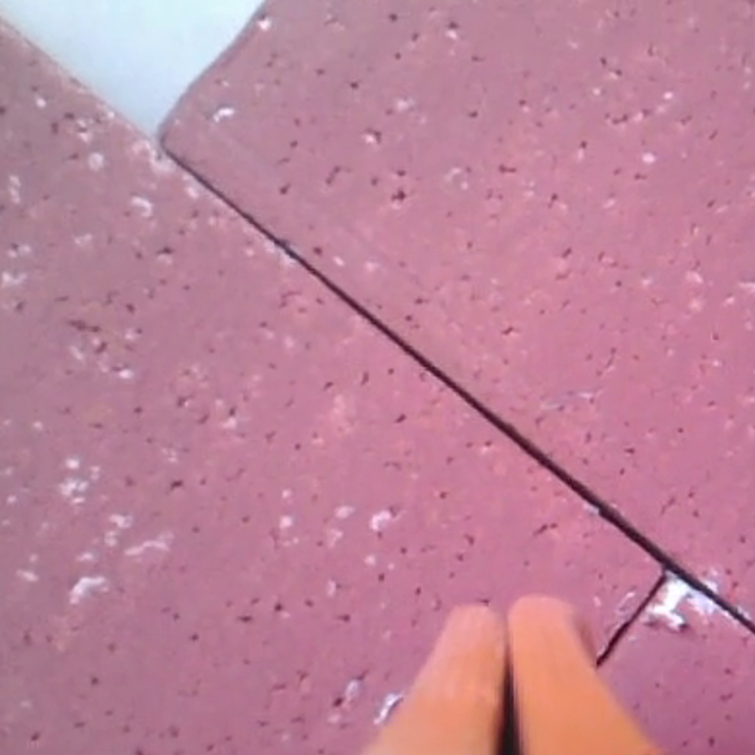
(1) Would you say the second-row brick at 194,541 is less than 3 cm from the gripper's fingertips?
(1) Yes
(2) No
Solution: 2
